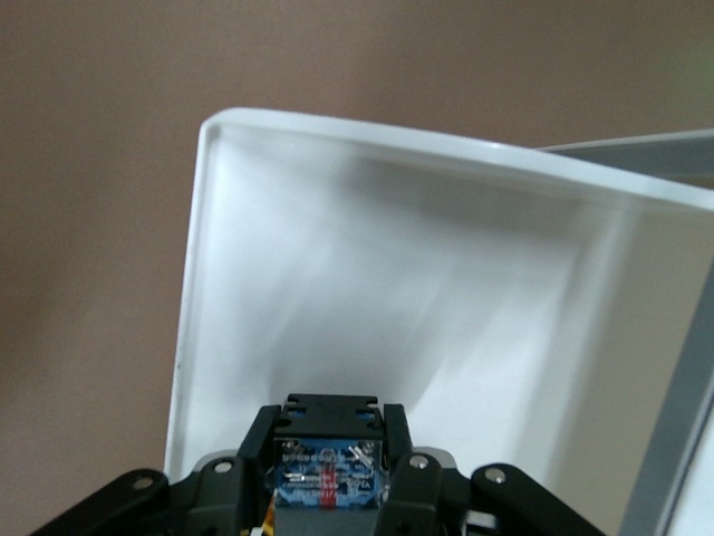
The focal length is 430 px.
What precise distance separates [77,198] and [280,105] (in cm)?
17.0

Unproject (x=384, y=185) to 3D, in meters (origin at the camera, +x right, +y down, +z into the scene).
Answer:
(0.009, -0.031, 0.160)

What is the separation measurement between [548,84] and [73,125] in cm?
39.0

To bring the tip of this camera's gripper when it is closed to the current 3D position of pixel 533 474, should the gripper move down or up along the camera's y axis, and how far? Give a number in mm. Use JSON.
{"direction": "down", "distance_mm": 46}

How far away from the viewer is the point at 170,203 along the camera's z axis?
34.0cm

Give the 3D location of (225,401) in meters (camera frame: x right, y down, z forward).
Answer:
(-0.052, 0.051, 0.168)

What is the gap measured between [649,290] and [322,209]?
0.144 m

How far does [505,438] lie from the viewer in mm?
216

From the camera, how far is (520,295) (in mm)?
199

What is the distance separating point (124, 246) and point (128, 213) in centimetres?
2.6

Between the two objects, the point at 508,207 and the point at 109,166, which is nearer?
the point at 508,207

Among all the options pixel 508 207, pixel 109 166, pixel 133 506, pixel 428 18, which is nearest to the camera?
pixel 133 506

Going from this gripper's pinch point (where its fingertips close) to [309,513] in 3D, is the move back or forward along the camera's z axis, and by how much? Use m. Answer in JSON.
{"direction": "back", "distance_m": 0.031}

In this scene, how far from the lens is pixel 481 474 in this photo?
109mm

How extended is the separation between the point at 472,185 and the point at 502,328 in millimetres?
69

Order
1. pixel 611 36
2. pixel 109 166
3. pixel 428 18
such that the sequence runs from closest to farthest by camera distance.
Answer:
1. pixel 109 166
2. pixel 428 18
3. pixel 611 36

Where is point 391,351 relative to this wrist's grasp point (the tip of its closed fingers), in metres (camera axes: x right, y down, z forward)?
(0.023, -0.029, 0.002)

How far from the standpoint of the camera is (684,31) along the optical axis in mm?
400

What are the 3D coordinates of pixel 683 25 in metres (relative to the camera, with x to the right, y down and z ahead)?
(0.301, -0.227, 0.399)

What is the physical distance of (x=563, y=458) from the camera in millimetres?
214

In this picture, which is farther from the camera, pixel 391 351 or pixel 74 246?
pixel 74 246

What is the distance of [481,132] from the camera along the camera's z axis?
38.0 cm

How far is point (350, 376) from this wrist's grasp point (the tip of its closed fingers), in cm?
2.0

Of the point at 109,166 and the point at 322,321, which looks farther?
the point at 109,166

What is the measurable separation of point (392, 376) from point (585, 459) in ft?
0.368

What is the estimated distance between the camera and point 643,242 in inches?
7.36

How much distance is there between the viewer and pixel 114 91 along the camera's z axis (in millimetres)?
314
